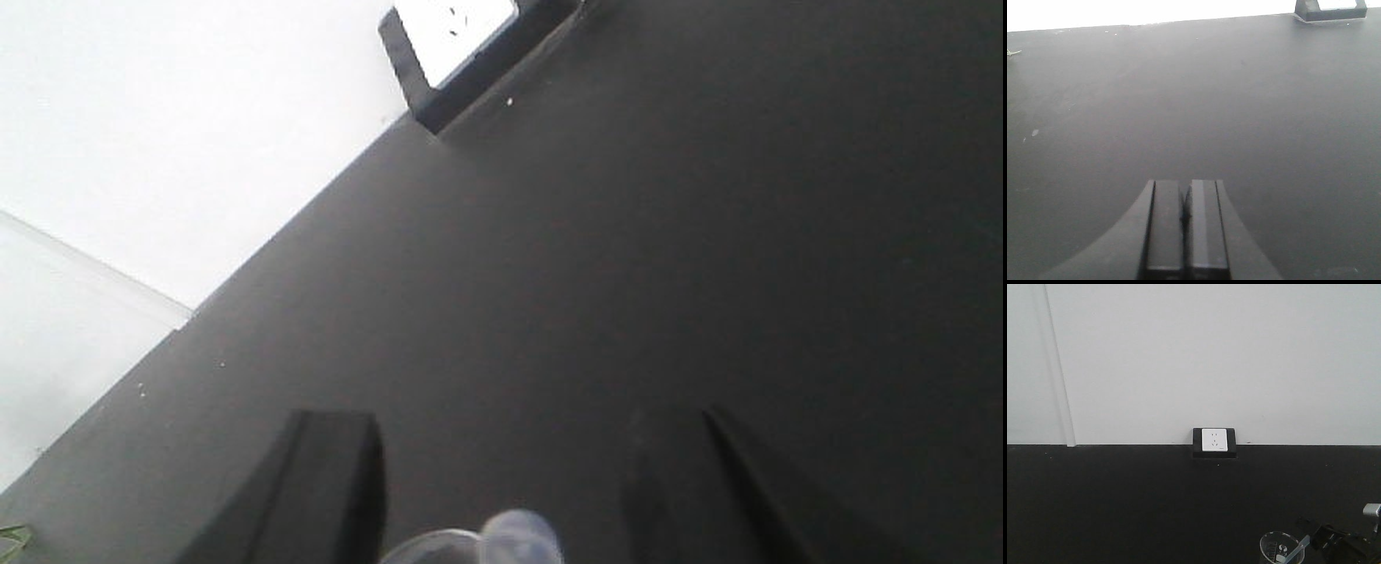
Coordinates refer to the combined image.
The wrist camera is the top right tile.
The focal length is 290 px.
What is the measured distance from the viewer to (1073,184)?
30.6cm

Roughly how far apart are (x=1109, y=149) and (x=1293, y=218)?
0.22 meters

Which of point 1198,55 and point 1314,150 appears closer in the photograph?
point 1314,150

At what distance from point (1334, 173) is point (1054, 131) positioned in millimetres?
344

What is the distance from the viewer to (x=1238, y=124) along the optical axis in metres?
0.38

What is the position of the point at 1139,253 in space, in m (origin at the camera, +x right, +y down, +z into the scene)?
(-0.012, 0.031, 0.072)

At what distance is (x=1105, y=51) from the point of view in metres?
0.65

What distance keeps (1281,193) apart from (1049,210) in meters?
0.22

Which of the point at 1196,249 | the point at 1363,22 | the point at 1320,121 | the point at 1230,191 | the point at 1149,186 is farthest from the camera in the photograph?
the point at 1363,22

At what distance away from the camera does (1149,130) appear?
1.254 ft

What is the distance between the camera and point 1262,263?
0.232ft

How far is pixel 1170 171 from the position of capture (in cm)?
31.1

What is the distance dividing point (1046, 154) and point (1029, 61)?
364 mm

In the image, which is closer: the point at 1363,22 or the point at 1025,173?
the point at 1025,173

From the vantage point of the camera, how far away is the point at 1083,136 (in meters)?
0.38

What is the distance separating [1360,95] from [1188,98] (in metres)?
0.25

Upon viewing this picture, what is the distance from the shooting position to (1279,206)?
26.1cm

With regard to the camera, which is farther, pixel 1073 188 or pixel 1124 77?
pixel 1124 77

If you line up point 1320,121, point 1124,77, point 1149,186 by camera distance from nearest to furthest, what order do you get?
point 1149,186 < point 1320,121 < point 1124,77

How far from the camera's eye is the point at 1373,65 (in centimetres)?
49.4

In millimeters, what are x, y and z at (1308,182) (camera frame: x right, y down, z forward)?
(118, 55, 284)

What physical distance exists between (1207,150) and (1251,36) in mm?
427

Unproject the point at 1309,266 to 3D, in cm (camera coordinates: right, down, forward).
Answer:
(8.9, 10.2, 21.2)
